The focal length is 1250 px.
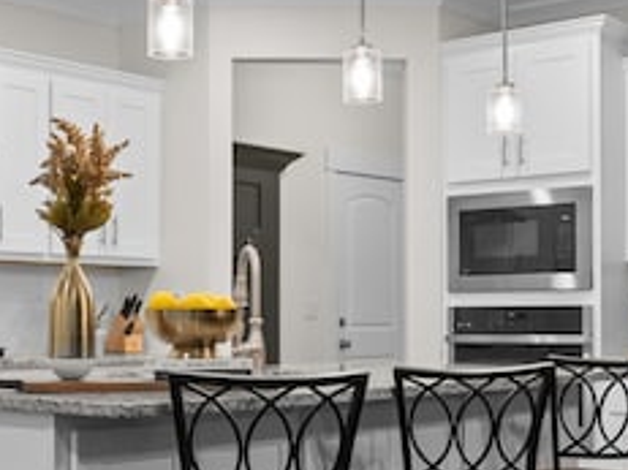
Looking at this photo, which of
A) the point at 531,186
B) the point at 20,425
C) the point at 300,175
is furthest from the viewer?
the point at 300,175

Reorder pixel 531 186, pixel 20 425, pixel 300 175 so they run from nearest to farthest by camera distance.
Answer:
pixel 20 425
pixel 531 186
pixel 300 175

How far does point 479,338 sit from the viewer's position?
6503 millimetres

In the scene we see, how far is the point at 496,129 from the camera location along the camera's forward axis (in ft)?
15.4

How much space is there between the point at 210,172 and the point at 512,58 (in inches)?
63.6

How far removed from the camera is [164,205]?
660 cm

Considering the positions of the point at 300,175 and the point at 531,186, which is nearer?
the point at 531,186

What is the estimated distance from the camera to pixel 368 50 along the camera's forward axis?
12.9 feet

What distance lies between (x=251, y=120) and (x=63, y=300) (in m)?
4.92

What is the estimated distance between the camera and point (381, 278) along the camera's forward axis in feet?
27.7

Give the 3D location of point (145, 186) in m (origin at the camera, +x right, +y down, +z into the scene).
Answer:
(-0.88, -0.25, 6.48)

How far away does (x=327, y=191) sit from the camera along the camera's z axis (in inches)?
320

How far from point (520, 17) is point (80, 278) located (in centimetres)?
462

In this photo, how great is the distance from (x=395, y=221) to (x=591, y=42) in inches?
106

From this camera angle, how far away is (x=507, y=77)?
6.02m

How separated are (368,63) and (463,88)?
106 inches

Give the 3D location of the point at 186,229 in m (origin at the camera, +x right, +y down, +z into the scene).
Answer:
(-0.67, -0.03, 6.52)

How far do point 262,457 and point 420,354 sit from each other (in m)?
3.52

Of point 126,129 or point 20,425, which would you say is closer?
point 20,425

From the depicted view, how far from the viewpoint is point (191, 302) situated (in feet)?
11.0

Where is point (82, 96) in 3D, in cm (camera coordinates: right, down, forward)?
(-114, -68, 617)

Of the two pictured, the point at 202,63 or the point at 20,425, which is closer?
the point at 20,425

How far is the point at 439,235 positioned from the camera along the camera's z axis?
6623 mm
